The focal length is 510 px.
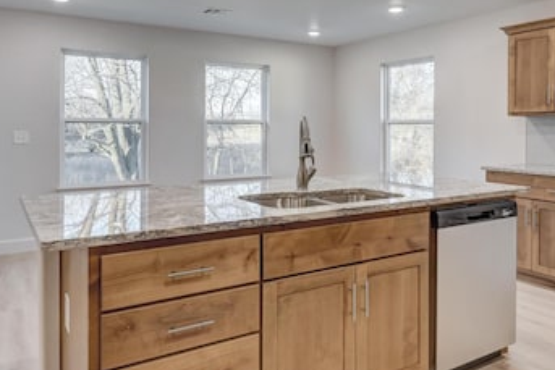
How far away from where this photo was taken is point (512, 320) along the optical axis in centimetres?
276

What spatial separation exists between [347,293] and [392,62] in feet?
14.6

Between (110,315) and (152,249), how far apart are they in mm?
230

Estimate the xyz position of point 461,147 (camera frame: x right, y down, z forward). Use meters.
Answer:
(1.94, -0.39, 5.23)

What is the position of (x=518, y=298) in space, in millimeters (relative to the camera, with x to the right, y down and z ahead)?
(1777, 825, 3732)

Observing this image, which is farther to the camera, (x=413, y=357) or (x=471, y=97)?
(x=471, y=97)

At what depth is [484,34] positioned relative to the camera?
4834mm

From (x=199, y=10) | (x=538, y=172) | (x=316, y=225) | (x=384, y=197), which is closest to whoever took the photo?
(x=316, y=225)

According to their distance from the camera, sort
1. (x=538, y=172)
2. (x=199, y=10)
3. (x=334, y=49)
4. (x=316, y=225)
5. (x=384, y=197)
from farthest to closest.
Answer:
(x=334, y=49) > (x=199, y=10) > (x=538, y=172) > (x=384, y=197) > (x=316, y=225)

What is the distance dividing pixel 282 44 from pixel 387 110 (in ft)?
5.26

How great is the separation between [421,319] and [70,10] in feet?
14.3

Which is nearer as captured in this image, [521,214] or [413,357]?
[413,357]

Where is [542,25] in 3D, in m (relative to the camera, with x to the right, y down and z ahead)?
(2.17, -1.31, 3.95)

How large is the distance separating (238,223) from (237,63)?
4.66 m

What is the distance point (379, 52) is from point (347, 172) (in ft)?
5.51

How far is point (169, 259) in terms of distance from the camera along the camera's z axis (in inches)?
68.5

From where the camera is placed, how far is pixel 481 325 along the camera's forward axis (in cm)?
262

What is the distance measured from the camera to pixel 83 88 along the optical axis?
543 cm

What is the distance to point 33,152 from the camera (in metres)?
5.20

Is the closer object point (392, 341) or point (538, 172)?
point (392, 341)

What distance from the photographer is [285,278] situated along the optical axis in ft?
6.55

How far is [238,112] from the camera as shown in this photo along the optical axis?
20.9 feet

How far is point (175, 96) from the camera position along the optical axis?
581 cm
